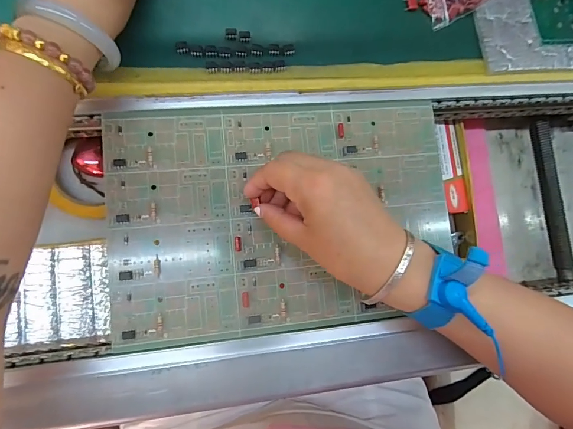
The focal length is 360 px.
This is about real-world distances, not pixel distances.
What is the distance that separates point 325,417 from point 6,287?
1.101 ft

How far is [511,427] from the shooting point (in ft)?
1.72

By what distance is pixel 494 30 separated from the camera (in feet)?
1.08

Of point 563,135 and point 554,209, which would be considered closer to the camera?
point 554,209

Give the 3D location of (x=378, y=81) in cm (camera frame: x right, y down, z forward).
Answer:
(8.1, -11.7, 31.3)

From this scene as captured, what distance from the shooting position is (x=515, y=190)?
454 millimetres

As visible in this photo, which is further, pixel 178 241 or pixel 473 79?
pixel 473 79

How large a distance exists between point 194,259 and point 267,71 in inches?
6.49

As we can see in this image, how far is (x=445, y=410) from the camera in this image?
0.54 meters

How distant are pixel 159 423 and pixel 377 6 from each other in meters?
0.49

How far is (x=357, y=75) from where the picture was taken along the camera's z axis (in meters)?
0.31

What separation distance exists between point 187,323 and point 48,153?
0.502 feet

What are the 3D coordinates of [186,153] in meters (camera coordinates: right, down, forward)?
(-0.082, -0.051, 0.295)

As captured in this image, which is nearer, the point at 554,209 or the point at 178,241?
the point at 178,241

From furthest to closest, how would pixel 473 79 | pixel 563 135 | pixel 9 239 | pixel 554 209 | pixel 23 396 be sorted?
pixel 563 135 > pixel 554 209 > pixel 473 79 > pixel 23 396 > pixel 9 239

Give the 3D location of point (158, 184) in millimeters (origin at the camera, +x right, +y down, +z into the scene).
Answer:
(-104, -24, 289)

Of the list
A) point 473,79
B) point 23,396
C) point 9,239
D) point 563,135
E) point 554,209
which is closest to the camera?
point 9,239

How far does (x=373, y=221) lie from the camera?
0.743 ft

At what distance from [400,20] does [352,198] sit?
0.20 meters

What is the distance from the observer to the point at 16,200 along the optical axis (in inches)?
7.98

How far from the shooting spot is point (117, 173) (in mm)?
285

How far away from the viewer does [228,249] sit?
0.29 metres

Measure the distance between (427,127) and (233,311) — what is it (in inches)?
9.37
